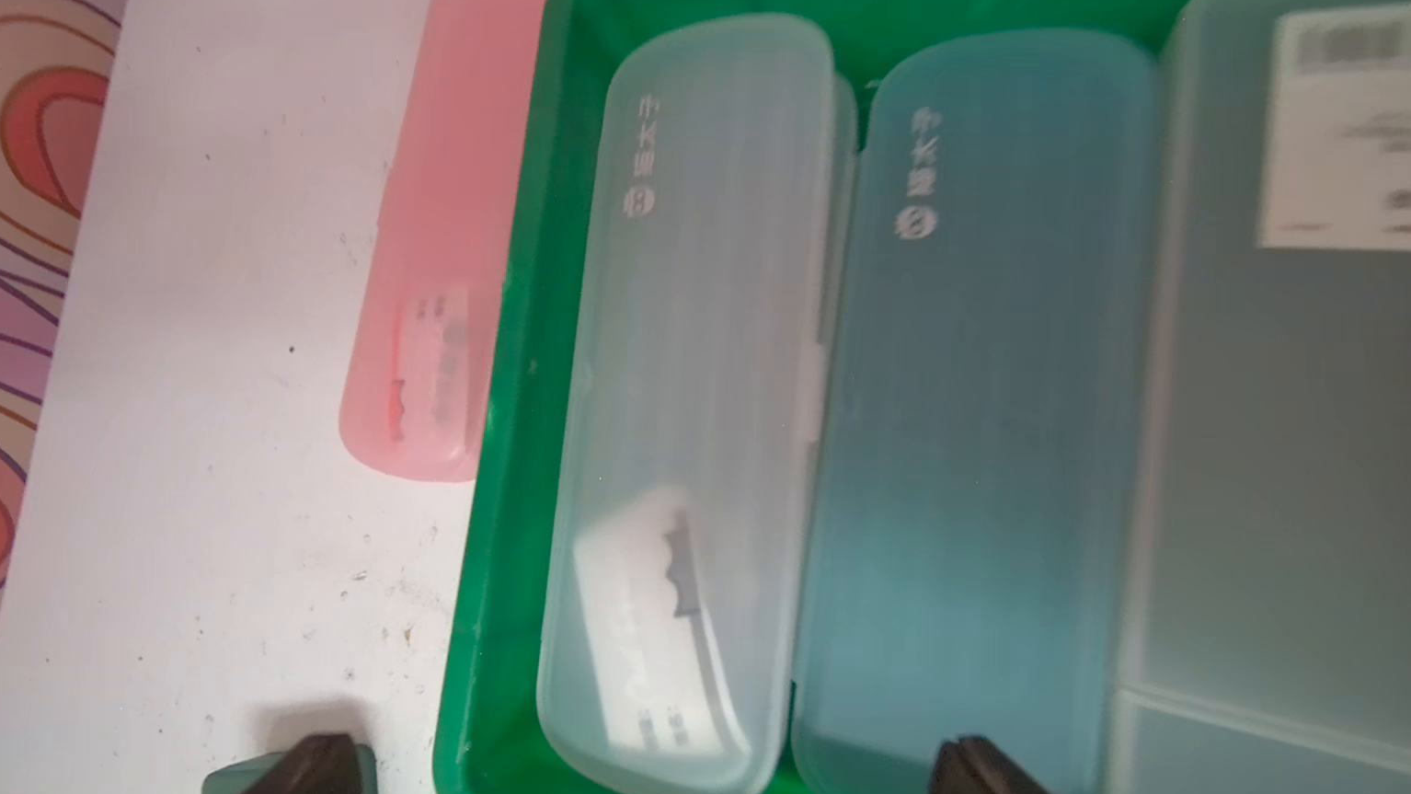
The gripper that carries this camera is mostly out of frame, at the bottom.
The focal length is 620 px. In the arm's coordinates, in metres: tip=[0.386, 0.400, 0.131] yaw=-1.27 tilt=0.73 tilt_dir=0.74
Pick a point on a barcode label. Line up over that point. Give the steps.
Barcode label: at (1370, 64)
Going straight down, the gripper lands at: (769, 680)
Offset right in the picture ≈ 0.146 m
Offset up in the picture ≈ 0.138 m
Picture right, in the arm's axes = (cos(yaw), sin(yaw)) = (cos(-1.27), sin(-1.27)) = (0.296, -0.955)
Picture up, in the arm's axes = (-sin(yaw), cos(yaw)) = (0.955, 0.296)
Move = offset right × picture right + offset up × picture up = 0.146 × (0.296, -0.955) + 0.138 × (0.955, 0.296) = (0.175, -0.099) m
Target = tip + move = (0.386, 0.400) + (0.175, -0.099) = (0.561, 0.301) m
Length of the move = √(0.175² + (-0.099)²) = 0.201 m
Lined up before the move (within 0.02 m)? 0.201 ≥ 0.02, so no
